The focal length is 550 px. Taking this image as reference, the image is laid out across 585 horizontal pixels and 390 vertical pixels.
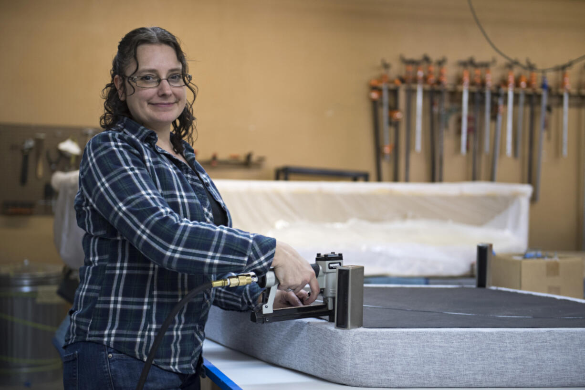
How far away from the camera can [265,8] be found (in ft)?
15.4

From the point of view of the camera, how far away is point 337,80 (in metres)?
4.85

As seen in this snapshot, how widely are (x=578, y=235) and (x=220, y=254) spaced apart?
16.3ft

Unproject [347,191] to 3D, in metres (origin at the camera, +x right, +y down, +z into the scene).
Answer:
(0.34, -0.02, 3.37)

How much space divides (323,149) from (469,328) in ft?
12.2

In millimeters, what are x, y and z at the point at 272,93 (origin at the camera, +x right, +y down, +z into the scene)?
(-175, -875, 4738)

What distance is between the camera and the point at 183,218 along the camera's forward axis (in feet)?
3.42

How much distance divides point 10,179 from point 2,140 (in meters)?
0.30

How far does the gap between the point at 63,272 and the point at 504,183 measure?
12.3 ft

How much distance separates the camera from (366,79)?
4.90 metres

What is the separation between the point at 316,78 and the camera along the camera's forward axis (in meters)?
4.82

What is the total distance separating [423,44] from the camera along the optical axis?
496cm

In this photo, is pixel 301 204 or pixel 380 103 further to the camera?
pixel 380 103

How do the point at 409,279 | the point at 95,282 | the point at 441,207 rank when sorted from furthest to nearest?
the point at 441,207 > the point at 409,279 > the point at 95,282

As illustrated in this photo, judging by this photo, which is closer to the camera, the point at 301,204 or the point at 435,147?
the point at 301,204

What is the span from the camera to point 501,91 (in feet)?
16.0

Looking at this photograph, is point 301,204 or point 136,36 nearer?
point 136,36

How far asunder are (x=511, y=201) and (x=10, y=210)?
11.9ft

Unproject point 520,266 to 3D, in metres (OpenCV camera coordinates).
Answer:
(0.96, 0.30, 2.30)

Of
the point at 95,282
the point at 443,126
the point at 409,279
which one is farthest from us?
the point at 443,126

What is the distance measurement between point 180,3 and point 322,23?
123 cm

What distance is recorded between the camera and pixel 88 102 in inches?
173

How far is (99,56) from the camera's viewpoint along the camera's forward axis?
441cm
